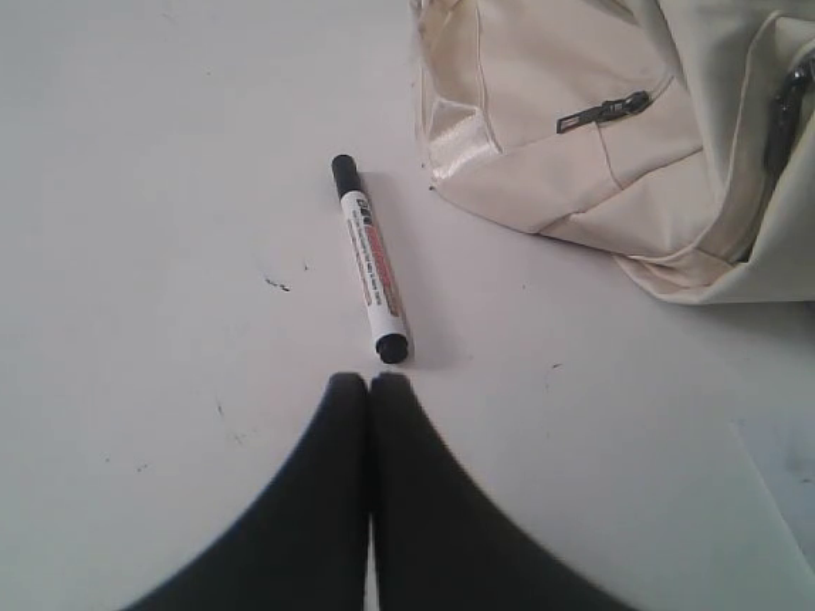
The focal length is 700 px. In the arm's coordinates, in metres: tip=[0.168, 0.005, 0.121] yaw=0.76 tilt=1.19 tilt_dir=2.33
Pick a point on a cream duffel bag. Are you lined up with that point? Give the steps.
Cream duffel bag: at (588, 115)
Spot straight below the gripper: below the picture
Error right in the picture: about 0.108 m
Error up in the picture: about 0.223 m
Picture right, in the arm's axes = (cos(yaw), sin(yaw)) = (cos(0.76), sin(0.76)) = (0.725, 0.689)
Picture up, in the arm's axes = (-sin(yaw), cos(yaw)) = (-0.689, 0.725)
Move = error right * picture right + error up * picture up = 0.108 * (0.725, 0.689) + 0.223 * (-0.689, 0.725) = (-0.075, 0.236) m
Target = tip + move = (0.168, 0.005) + (-0.075, 0.236) = (0.093, 0.241) m
Distance to move = sqrt((-0.075)^2 + 0.236^2) = 0.248 m
Lined up (within 0.02 m)? 0.248 >= 0.02, so no
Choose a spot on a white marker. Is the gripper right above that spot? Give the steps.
White marker: at (371, 276)
Spot straight below the gripper: below the picture
Error right in the picture: about 0.004 m
Error up in the picture: about 0.163 m
Picture right, in the arm's axes = (cos(yaw), sin(yaw)) = (cos(0.76), sin(0.76)) = (0.725, 0.689)
Picture up, in the arm's axes = (-sin(yaw), cos(yaw)) = (-0.689, 0.725)
Move = error right * picture right + error up * picture up = 0.004 * (0.725, 0.689) + 0.163 * (-0.689, 0.725) = (-0.109, 0.121) m
Target = tip + move = (0.168, 0.005) + (-0.109, 0.121) = (0.059, 0.126) m
Distance to move = sqrt((-0.109)^2 + 0.121^2) = 0.163 m
Lined up (within 0.02 m)? 0.163 >= 0.02, so no
